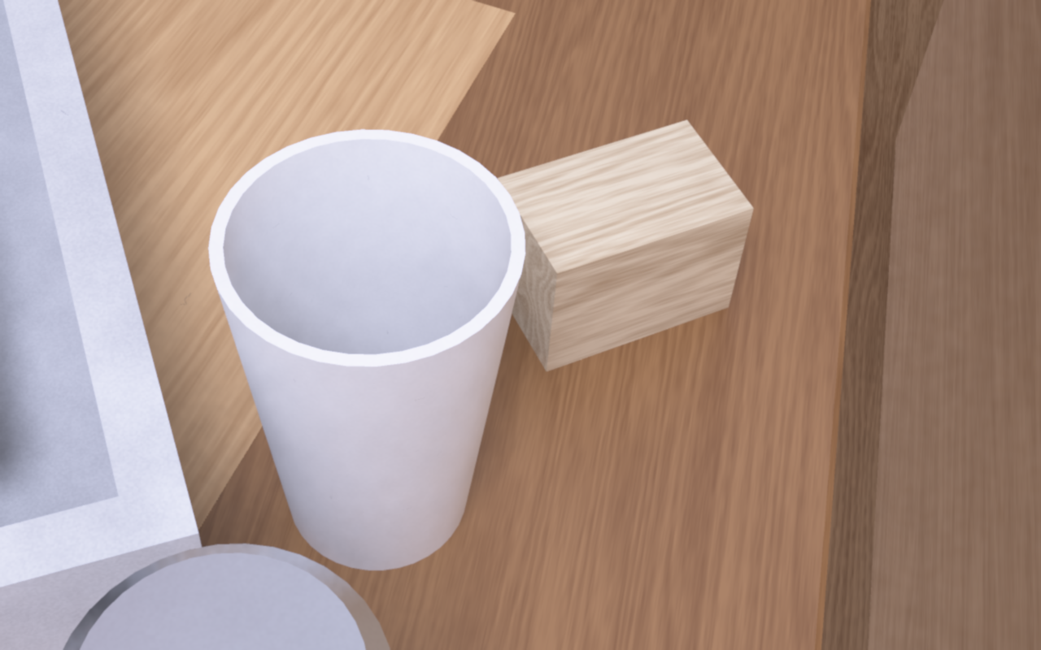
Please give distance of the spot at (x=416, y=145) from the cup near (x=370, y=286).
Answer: About 4.8 cm.
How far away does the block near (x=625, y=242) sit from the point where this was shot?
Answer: About 41.0 cm.
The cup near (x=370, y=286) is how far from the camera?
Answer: About 38.1 cm.
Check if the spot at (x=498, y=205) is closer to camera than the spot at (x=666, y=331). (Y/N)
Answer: Y.
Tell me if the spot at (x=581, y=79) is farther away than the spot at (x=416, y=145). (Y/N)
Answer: Y.
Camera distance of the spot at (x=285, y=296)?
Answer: About 36.8 cm.
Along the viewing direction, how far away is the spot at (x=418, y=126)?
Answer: About 49.5 cm.
